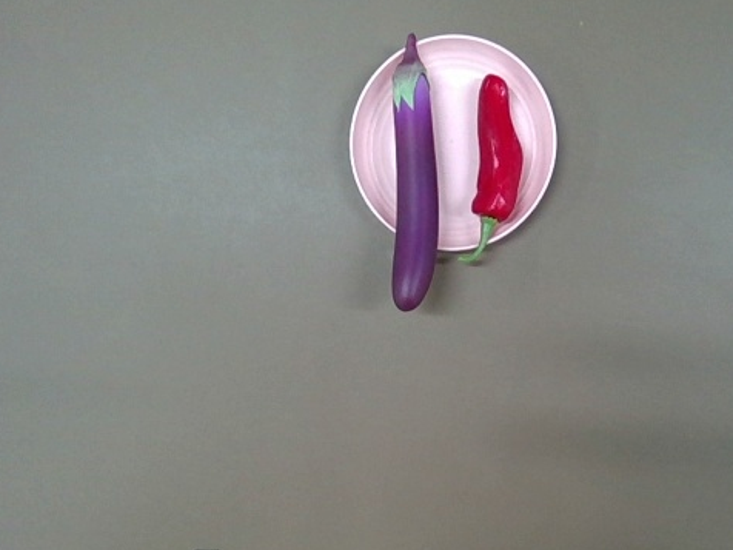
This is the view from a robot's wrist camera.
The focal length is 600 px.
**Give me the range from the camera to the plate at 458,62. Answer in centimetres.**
56.7

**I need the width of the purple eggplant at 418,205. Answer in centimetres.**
3.7

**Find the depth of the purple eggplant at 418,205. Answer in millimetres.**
544

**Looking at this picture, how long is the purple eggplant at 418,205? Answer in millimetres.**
237

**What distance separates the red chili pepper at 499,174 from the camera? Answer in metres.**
0.552

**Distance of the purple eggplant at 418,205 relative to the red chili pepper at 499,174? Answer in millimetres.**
82

